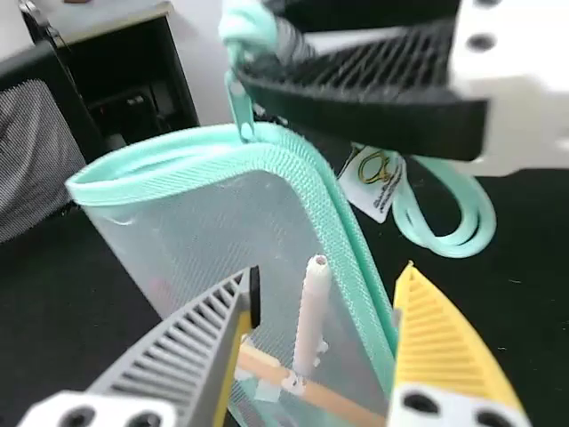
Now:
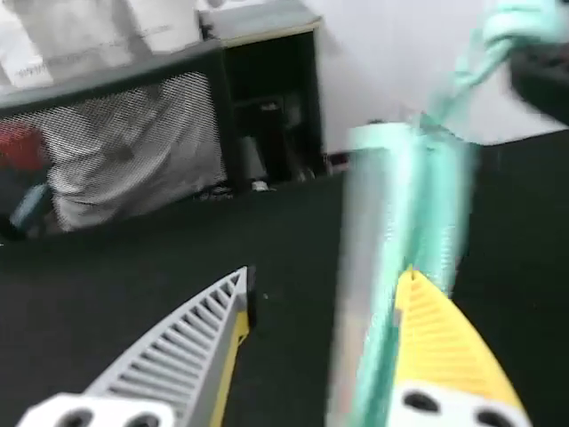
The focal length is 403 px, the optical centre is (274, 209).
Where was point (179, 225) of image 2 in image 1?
[51, 243]
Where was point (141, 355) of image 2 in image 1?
on the gripper
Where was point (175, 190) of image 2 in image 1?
[46, 208]
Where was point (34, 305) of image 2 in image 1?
out of view
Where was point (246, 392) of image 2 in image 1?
hidden
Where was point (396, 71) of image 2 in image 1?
hidden
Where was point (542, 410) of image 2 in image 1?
hidden
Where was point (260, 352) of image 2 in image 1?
hidden
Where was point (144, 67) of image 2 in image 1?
out of view
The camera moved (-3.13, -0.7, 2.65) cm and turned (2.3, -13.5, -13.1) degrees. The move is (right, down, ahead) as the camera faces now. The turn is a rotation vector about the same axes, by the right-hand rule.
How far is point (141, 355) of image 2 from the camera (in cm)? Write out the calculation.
In image 1: it moves with the camera, so can't triangulate
Depth by eye ≈ 8.9 cm
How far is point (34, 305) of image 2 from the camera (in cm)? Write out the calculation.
In image 1: out of view, so can't triangulate
Depth by eye ≈ 42.7 cm
